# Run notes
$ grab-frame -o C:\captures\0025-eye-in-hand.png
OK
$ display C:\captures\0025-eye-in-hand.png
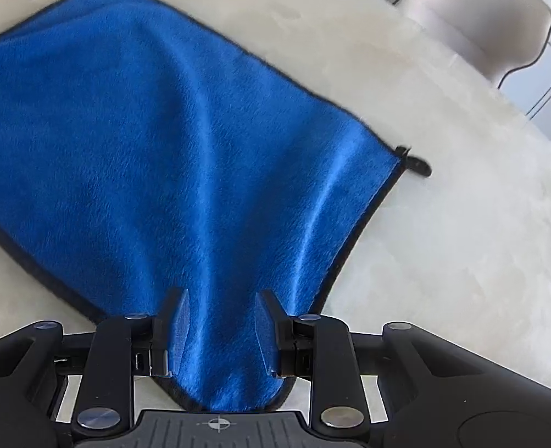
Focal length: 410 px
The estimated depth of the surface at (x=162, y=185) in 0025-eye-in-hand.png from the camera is 26.2 centimeters.
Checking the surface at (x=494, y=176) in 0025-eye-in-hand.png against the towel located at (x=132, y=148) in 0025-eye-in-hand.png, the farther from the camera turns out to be the surface at (x=494, y=176) in 0025-eye-in-hand.png.
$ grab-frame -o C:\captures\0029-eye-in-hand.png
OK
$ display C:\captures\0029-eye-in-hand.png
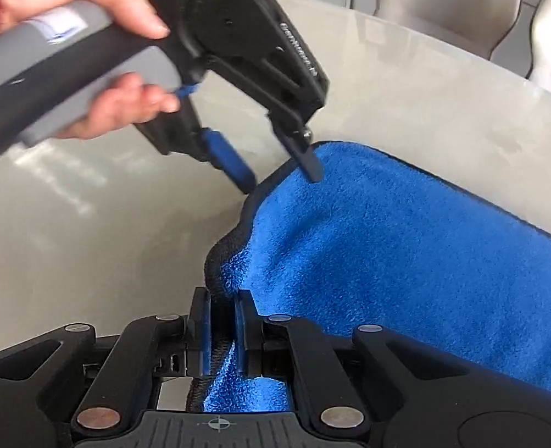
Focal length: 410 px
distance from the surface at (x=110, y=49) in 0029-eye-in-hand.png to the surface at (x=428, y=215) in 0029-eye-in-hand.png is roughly 24.2 centimeters
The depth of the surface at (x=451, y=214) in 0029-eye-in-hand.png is 30.2 centimeters.
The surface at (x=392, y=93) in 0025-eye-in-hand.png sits 44.7 centimeters from the camera.
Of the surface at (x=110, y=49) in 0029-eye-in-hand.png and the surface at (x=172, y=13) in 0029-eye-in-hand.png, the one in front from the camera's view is the surface at (x=110, y=49) in 0029-eye-in-hand.png.
